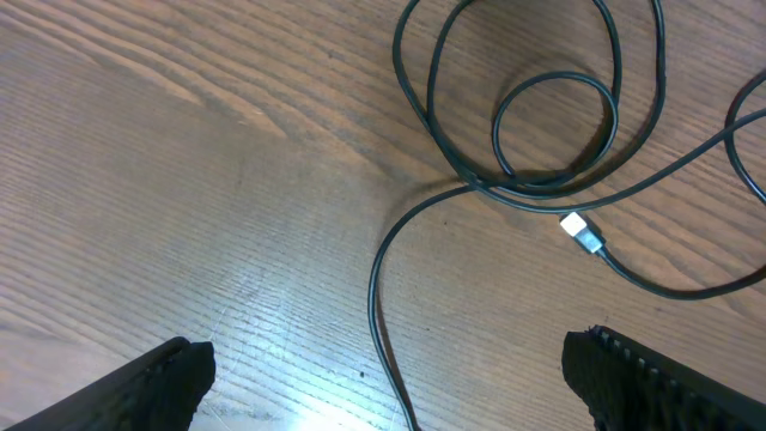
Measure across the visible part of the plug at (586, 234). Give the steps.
Physical size ≈ 3.2 cm
Edges: (567, 215), (600, 248)
Size in the image = sqrt((600 - 567)^2 + (248 - 215)^2) = 47 px
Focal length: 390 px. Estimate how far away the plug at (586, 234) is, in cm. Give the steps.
Depth = focal length * physical size / size in the image = 390 * 3.2 / 47 = 26.6 cm
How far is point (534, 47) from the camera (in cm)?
26.9
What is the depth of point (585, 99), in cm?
27.1
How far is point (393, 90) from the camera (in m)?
0.27
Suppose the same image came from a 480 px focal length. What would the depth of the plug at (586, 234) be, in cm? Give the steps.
Depth = focal length * physical size / size in the image = 480 * 3.2 / 47 = 32.7 cm
